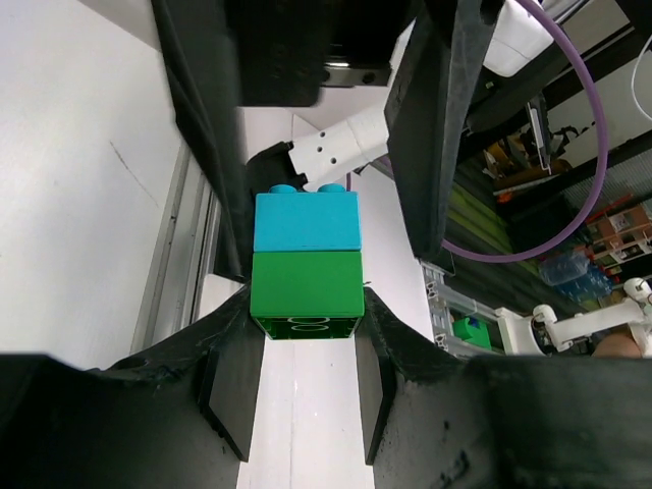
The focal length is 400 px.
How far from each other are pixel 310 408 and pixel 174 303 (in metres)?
0.231

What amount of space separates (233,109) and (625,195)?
4759 millimetres

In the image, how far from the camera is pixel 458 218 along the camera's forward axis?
3402 mm

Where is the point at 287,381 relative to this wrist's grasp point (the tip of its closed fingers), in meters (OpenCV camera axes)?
(-0.045, 0.163, 0.389)

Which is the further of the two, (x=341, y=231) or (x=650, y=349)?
(x=650, y=349)

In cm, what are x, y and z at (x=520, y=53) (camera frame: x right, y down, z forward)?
(17.1, -17.1, 34.8)

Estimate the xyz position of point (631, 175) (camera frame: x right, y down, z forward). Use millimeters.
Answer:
(2835, -672, 3674)

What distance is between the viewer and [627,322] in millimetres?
837

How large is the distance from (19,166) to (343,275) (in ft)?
1.496

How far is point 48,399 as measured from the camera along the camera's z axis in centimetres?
3.7

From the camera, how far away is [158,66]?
61.2cm

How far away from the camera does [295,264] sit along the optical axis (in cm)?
11.7

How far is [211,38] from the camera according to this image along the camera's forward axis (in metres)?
0.105

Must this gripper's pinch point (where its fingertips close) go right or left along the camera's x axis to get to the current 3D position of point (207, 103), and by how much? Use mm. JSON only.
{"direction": "left", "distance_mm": 26}

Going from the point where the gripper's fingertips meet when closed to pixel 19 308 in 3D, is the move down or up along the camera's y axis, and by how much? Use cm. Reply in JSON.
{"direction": "down", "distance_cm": 3.9}

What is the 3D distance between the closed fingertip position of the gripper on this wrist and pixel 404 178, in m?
0.056

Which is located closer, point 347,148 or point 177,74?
point 177,74

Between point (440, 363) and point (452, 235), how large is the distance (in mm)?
3237

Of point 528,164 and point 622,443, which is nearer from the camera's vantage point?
point 622,443

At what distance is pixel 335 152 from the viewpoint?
0.468 metres

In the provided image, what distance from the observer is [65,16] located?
0.534m

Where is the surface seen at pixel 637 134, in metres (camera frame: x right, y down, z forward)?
(2.589, -0.941, 3.290)

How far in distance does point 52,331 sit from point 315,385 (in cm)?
33.2

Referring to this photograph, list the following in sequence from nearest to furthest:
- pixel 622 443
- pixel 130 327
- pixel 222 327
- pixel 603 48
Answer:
pixel 622 443 → pixel 222 327 → pixel 130 327 → pixel 603 48

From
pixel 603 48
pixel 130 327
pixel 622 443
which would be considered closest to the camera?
pixel 622 443

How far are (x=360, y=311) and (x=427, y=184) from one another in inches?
1.97

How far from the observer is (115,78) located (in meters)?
0.549
